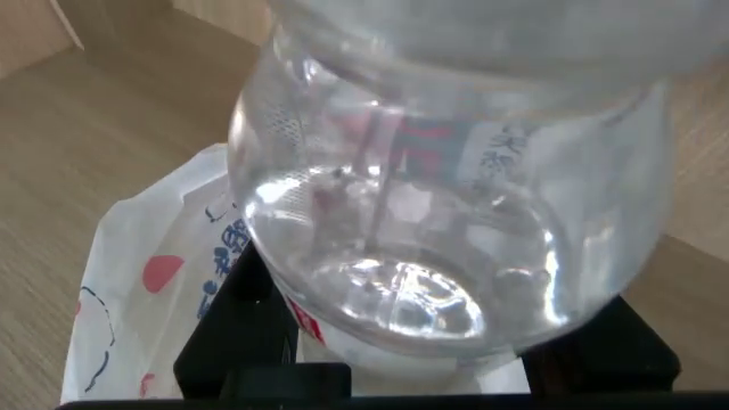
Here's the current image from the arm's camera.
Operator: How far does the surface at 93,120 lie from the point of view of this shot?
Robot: 16.1 inches
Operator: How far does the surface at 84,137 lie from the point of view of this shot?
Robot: 15.5 inches
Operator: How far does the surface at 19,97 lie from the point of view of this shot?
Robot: 16.5 inches
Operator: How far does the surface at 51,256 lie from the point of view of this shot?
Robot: 12.4 inches
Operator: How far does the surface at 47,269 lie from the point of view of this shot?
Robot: 12.1 inches
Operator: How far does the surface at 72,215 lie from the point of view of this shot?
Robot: 13.3 inches
